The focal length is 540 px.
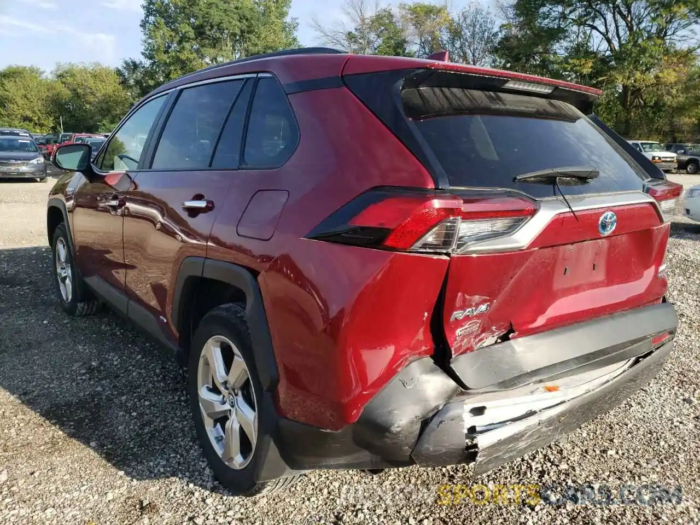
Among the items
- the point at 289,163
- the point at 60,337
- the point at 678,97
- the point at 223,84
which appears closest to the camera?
the point at 289,163

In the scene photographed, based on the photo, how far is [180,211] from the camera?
8.54 ft

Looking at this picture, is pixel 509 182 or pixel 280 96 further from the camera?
pixel 280 96

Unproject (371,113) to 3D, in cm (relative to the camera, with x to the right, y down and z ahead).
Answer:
(7, -52, 188)

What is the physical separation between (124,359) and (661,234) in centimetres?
339

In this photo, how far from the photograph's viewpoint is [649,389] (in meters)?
3.43

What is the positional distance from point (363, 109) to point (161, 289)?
156 cm

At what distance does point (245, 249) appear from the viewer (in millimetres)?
2084

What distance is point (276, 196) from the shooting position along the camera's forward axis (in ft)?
6.64

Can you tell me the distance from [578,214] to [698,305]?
391 centimetres

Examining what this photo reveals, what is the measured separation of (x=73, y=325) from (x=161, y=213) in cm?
231

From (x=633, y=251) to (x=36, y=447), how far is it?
3.00m

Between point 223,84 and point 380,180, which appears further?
point 223,84

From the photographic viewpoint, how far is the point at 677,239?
26.9 ft

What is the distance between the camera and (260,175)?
2.18 meters

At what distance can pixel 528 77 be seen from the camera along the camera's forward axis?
85.8 inches

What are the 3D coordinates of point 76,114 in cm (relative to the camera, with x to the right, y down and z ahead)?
(-2819, -1529, 5588)

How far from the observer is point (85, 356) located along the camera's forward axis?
3859 mm

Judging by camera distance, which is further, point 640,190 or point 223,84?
point 223,84

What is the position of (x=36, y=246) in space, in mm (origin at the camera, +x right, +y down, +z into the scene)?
(-4356, -224, 7547)

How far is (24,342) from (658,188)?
428 centimetres

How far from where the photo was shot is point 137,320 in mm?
3221

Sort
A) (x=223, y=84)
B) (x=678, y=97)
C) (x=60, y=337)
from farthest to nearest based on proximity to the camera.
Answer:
1. (x=678, y=97)
2. (x=60, y=337)
3. (x=223, y=84)
